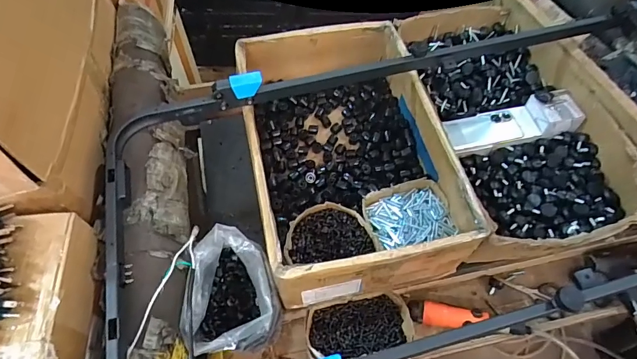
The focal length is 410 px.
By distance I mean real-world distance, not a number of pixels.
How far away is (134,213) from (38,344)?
0.213m

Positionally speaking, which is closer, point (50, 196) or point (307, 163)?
point (50, 196)

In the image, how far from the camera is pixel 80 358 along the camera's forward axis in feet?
1.748

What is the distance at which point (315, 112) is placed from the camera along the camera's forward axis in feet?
3.165

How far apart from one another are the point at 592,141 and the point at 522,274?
319 millimetres

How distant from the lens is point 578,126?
87.0 cm

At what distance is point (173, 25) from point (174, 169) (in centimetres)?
76.1

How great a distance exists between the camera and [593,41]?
2.989 feet

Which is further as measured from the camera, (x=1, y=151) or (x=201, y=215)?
(x=201, y=215)

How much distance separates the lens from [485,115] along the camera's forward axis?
88.2 centimetres

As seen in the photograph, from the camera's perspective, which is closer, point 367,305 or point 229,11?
point 367,305

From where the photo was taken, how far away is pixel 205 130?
0.975 m

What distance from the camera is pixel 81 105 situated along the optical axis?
65.9cm

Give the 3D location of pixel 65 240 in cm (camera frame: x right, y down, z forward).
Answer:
(-33.3, 8.0, 53.8)

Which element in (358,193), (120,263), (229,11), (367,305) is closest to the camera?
(120,263)

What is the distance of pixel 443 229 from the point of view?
0.741 m

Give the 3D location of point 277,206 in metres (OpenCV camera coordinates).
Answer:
(-0.081, 0.054, 0.812)

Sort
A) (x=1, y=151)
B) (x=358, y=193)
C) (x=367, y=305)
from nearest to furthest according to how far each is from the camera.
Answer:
(x=1, y=151)
(x=367, y=305)
(x=358, y=193)

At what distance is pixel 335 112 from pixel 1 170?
648mm

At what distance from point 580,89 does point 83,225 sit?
3.198ft

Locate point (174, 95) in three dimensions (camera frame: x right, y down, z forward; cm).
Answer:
(-28.1, -16.4, 79.8)

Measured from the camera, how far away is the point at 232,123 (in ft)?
3.108

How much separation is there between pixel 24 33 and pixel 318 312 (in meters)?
0.617
